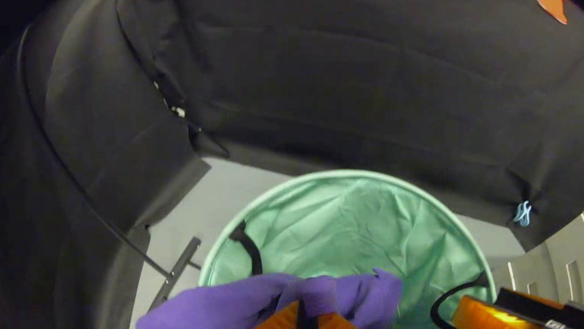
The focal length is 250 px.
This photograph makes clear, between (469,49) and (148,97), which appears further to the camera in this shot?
(148,97)

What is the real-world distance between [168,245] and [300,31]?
0.773m

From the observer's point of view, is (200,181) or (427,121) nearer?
(427,121)

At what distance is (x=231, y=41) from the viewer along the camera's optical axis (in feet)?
1.779

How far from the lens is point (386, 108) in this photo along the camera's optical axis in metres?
0.597

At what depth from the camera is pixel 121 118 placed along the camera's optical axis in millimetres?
531

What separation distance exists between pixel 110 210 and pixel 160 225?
7.98 inches

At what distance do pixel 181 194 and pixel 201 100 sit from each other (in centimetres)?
35.8

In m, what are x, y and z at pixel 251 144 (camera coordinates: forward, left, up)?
(0.793, 0.132, 0.076)

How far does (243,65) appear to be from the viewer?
592 millimetres

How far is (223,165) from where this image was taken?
859mm

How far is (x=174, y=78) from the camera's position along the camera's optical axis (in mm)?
645

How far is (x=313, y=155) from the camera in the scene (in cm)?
77.8

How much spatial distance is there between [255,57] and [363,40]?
0.265 meters

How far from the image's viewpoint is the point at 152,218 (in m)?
0.687

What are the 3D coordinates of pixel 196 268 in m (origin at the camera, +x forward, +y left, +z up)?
(0.619, 0.293, -0.335)

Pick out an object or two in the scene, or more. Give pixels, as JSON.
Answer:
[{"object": "hamper", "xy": [350, 224]}, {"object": "purple garment", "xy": [206, 319]}]

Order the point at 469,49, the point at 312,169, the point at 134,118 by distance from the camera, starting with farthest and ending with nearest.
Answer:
the point at 312,169 > the point at 134,118 > the point at 469,49
